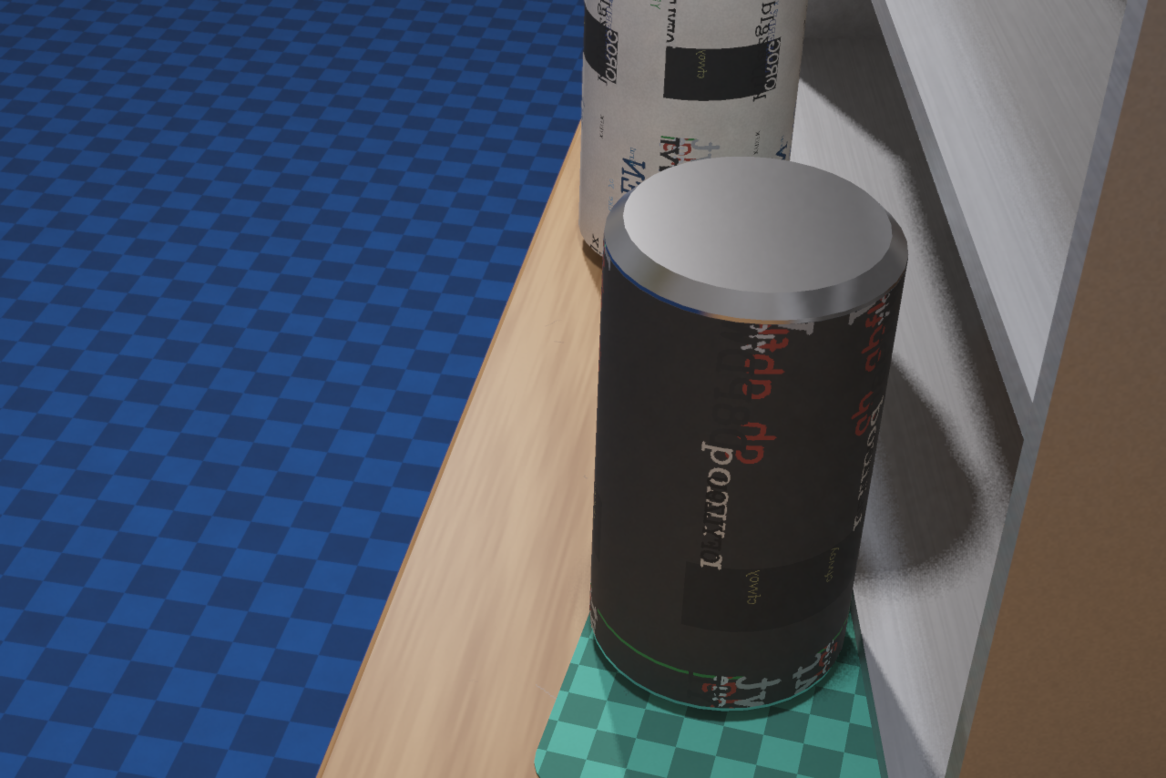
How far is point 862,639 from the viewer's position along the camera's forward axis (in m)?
0.41

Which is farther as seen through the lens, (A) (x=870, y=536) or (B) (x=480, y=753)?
(A) (x=870, y=536)

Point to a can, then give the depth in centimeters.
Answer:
(737, 424), 34.3 centimeters

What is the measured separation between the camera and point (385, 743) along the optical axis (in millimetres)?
389

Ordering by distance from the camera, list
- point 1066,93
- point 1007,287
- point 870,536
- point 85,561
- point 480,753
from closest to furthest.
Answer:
point 1007,287 < point 1066,93 < point 480,753 < point 870,536 < point 85,561

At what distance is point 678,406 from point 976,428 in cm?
16.9

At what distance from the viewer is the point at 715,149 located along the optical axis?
0.52 meters

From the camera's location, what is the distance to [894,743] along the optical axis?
38.3 centimetres

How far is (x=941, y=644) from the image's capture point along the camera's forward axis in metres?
0.41

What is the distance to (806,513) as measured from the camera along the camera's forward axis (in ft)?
1.18

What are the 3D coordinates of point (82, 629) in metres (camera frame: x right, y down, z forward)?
(-0.485, 0.233, 1.571)

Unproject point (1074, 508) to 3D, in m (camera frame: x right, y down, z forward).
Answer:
(0.081, 0.020, 0.268)

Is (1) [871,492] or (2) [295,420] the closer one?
(1) [871,492]

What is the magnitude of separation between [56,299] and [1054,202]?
187.6 cm

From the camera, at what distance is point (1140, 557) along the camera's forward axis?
27.4cm

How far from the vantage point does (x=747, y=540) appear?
14.23 inches

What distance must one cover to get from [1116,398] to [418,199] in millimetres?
2050

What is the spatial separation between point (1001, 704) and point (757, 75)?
266 millimetres
